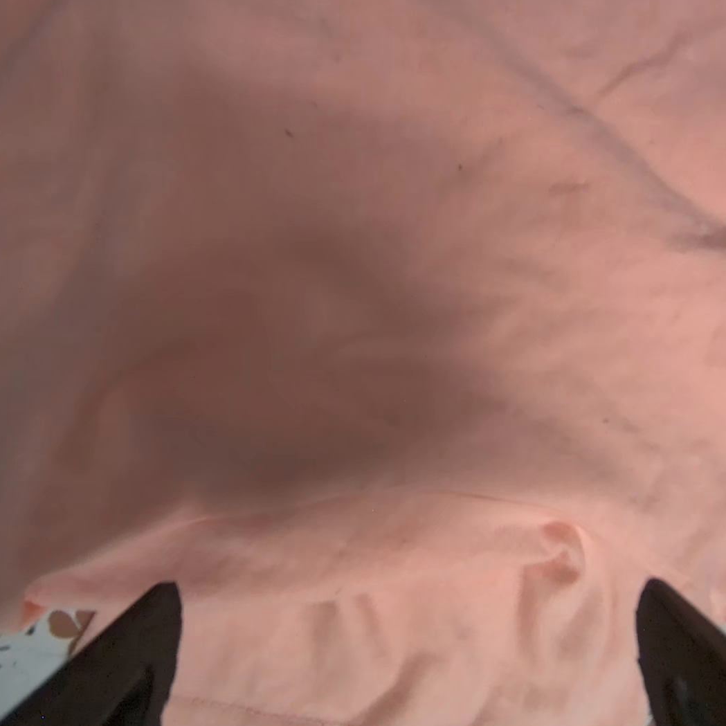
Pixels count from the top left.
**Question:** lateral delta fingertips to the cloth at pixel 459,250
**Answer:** Right: 0.018 m.

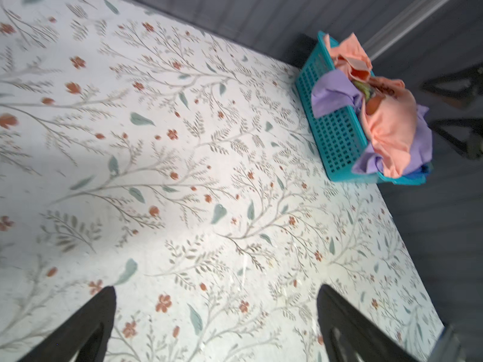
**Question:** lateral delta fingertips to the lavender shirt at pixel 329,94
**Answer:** Right: 0.233 m.

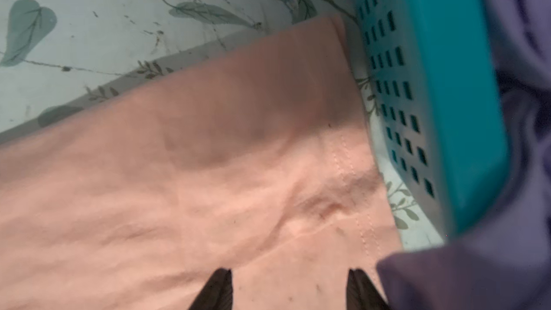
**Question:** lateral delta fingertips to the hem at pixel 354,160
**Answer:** Right: 0.035 m.

